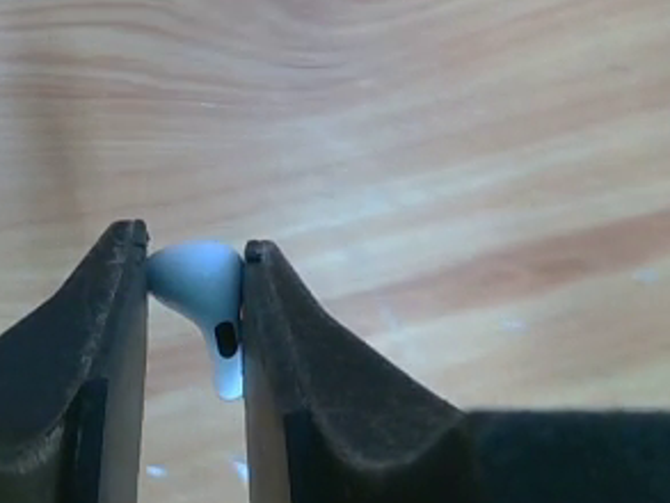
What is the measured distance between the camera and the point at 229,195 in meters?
0.221

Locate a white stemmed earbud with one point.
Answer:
(200, 284)

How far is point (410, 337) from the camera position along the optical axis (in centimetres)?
24.8

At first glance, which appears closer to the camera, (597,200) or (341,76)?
(341,76)

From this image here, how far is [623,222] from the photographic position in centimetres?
25.9

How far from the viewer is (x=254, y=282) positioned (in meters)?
0.120

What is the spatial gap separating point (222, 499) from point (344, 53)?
121 millimetres

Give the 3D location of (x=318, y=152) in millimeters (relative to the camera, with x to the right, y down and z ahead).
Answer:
(-4, -25, 225)

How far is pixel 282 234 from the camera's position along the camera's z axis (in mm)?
228

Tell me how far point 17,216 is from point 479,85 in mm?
121

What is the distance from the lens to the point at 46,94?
200 millimetres

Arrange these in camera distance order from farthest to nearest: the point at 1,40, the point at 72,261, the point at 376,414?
the point at 72,261
the point at 1,40
the point at 376,414

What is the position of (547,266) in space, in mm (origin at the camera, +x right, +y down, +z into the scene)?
(57, 3, 256)

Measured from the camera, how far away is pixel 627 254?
0.263 metres

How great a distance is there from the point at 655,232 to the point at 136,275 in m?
0.183

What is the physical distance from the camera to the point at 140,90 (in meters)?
0.206

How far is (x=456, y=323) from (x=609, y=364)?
50mm

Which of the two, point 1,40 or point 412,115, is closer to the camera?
point 1,40
